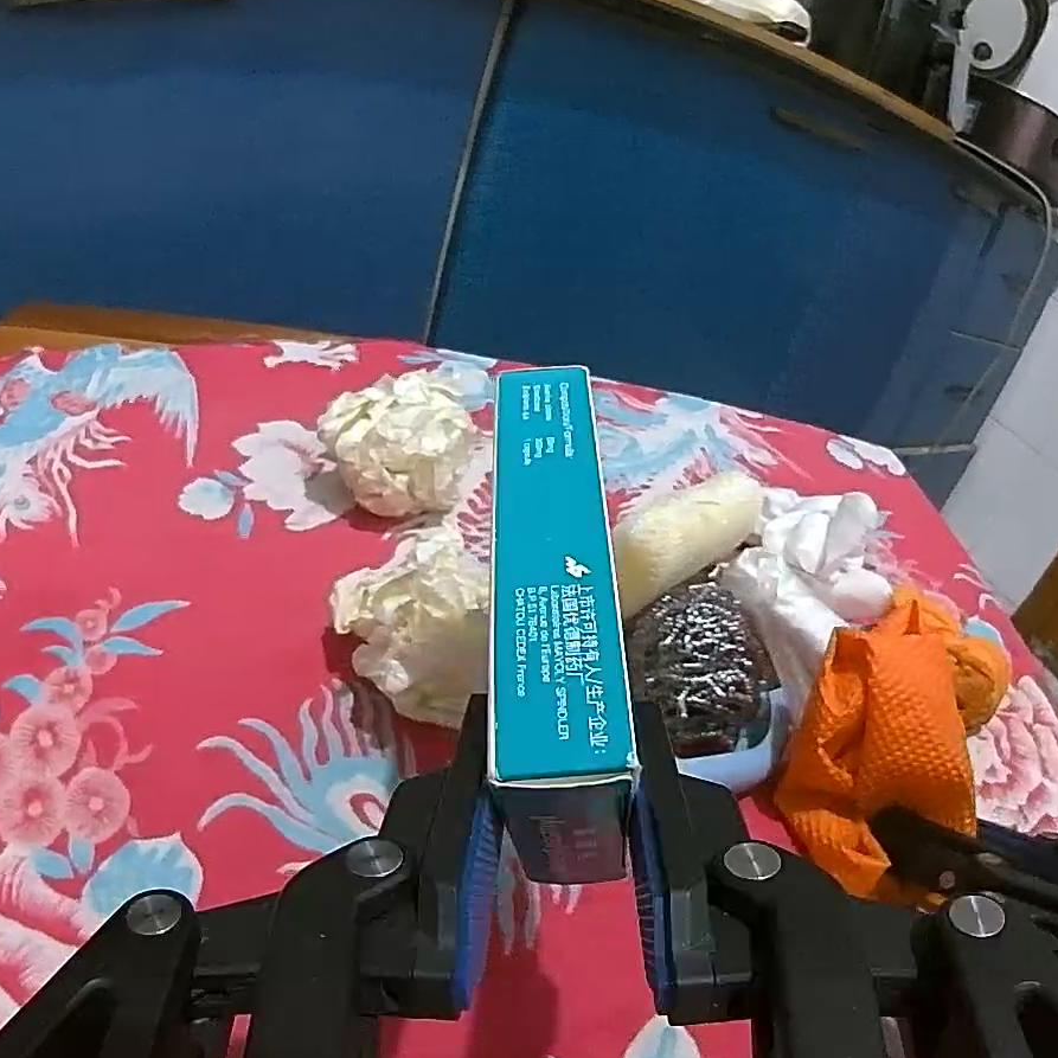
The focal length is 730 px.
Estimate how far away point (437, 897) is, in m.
0.072
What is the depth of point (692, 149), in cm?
61.4
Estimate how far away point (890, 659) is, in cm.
19.6
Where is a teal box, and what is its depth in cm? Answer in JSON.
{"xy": [558, 667], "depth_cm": 9.7}
